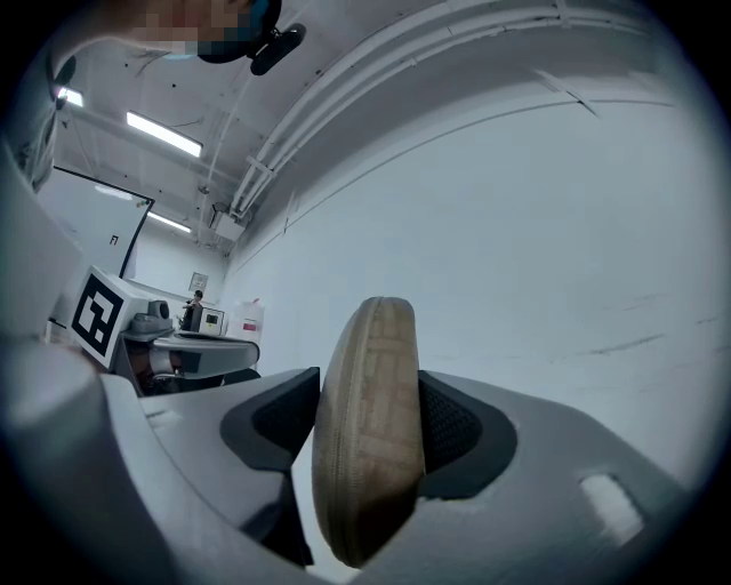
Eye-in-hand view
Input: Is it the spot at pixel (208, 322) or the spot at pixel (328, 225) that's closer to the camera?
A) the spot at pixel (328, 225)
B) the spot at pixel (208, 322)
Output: A
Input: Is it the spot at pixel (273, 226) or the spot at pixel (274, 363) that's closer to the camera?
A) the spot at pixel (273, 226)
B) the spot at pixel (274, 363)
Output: B
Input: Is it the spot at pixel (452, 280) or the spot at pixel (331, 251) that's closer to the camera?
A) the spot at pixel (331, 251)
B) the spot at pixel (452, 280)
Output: B
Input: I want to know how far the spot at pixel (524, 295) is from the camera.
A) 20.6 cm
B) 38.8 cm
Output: B
